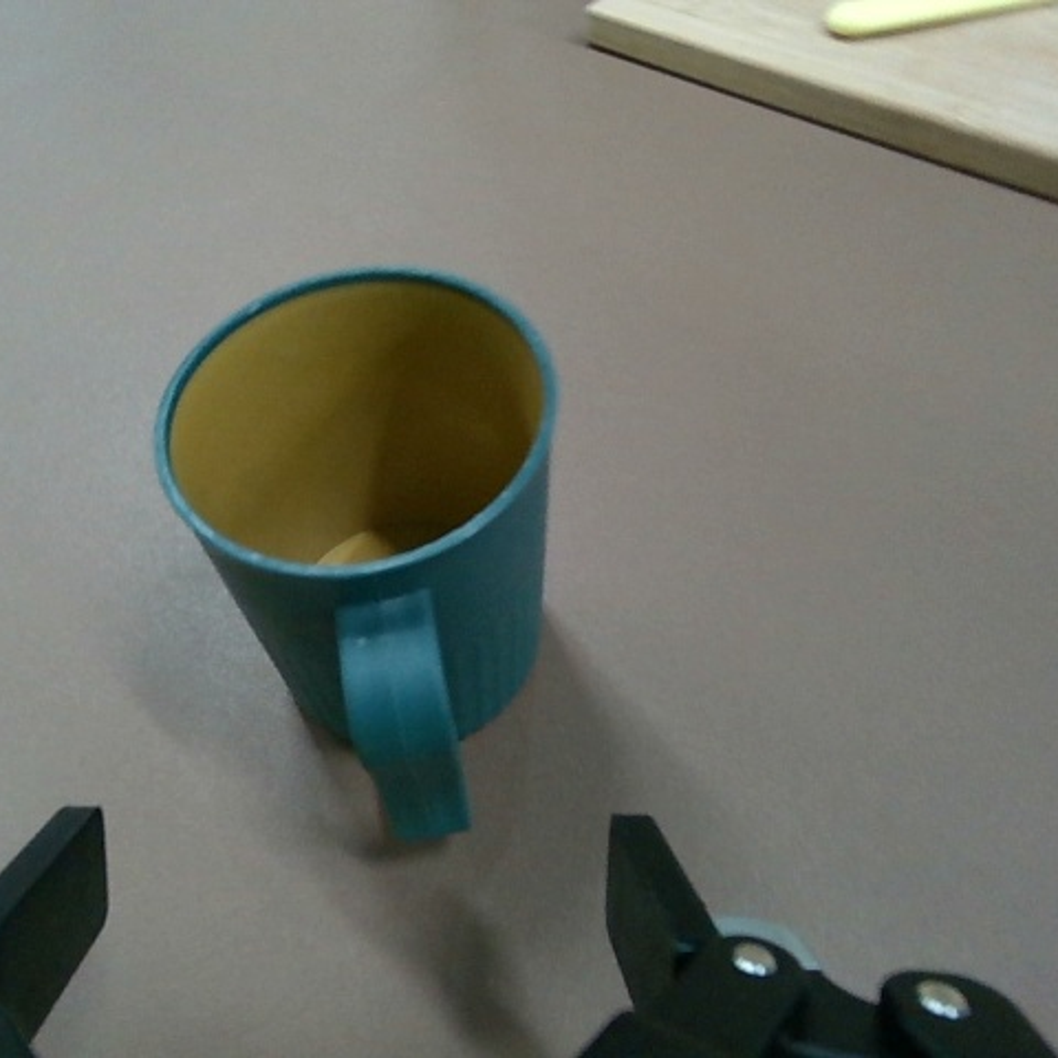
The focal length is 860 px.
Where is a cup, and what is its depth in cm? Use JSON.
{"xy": [362, 505], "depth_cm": 25.6}
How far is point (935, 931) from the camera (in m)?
0.189
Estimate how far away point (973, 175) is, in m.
0.336
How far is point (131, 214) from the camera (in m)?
0.388
